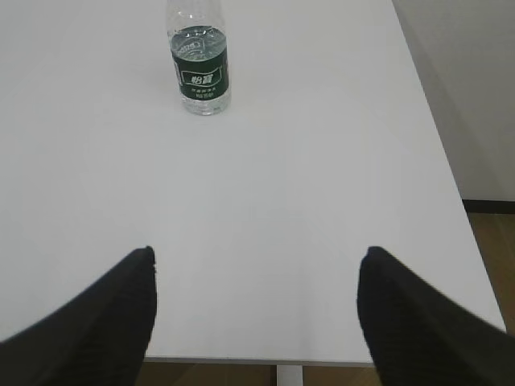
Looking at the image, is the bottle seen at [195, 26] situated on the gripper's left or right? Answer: left
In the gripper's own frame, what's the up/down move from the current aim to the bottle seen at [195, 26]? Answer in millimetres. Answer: 49 millimetres up
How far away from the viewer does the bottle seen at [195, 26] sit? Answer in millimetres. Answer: 381 millimetres
